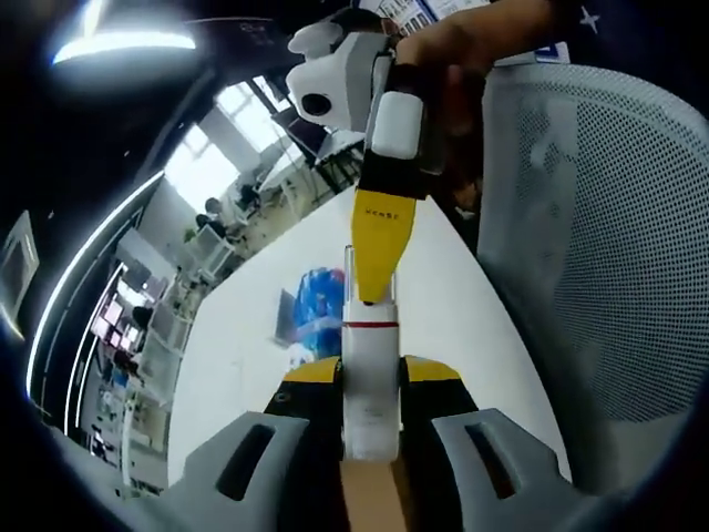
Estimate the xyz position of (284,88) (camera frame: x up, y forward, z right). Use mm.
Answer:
(1405, 1496, -668)

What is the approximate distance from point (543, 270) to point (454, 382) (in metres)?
0.201

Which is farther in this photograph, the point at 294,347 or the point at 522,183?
the point at 294,347

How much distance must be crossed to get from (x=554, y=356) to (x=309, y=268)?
0.529 m

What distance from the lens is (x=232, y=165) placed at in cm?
424.6

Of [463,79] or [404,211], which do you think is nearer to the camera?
[404,211]

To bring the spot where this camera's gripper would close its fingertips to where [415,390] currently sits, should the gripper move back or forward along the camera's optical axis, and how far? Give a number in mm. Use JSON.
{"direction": "back", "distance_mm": 48}

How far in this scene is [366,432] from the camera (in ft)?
0.306

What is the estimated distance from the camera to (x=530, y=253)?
21.2 centimetres

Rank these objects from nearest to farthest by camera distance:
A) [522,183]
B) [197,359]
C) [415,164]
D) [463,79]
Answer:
[415,164]
[463,79]
[522,183]
[197,359]

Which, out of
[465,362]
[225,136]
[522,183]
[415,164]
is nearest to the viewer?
[415,164]

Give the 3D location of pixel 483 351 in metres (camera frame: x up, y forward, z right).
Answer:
(-0.113, 0.238, 0.142)

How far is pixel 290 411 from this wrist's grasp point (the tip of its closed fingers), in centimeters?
6.8

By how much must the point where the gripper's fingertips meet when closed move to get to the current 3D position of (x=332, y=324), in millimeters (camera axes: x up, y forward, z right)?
(-52, 224, -46)

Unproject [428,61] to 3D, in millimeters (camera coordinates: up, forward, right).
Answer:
(125, 107, 41)

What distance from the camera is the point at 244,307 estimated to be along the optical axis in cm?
65.7

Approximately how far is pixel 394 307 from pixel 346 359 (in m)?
0.035

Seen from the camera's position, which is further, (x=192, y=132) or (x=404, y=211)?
(x=192, y=132)

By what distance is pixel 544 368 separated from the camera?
0.655ft

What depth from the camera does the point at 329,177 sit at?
100.9 cm

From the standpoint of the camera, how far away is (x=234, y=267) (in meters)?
2.829

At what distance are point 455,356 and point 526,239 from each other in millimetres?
161

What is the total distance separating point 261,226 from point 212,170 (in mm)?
2222

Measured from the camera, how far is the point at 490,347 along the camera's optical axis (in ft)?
0.774

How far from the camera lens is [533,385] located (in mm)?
176

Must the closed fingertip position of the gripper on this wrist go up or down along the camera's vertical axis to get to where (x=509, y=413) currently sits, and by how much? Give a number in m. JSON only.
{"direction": "down", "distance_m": 0.117}

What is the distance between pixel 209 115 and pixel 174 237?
3139 millimetres
